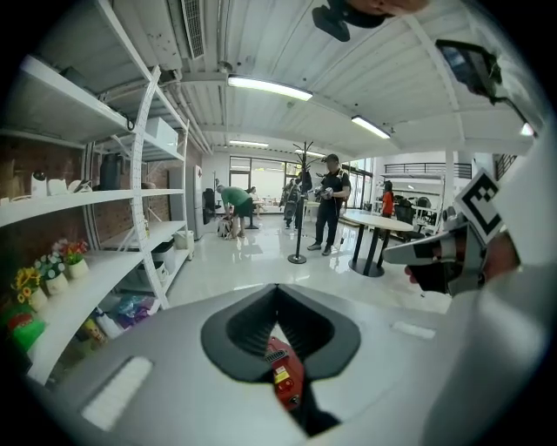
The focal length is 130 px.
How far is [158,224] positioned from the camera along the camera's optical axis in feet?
4.247

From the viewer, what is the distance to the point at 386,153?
130.89 inches

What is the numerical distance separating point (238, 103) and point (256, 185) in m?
3.002

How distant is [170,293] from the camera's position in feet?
3.270

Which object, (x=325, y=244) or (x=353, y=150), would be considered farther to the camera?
(x=353, y=150)

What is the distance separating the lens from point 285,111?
235.9 centimetres

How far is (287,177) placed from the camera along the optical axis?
16.578 feet

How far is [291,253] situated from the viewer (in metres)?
2.172

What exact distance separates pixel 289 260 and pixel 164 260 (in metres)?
1.529

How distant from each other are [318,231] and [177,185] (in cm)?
270.9

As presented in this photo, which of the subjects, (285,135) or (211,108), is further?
(285,135)

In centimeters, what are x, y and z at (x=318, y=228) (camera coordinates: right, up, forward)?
(72.5, -11.8, 221.8)

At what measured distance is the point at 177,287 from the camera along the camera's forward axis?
1114mm

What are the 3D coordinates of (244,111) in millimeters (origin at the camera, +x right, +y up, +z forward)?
(-737, 2466, 2406)

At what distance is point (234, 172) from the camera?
4.609 m

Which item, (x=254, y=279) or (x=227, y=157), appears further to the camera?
(x=227, y=157)

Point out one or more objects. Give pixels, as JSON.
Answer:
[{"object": "red vacuum", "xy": [286, 375]}]

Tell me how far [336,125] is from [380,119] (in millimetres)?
1073
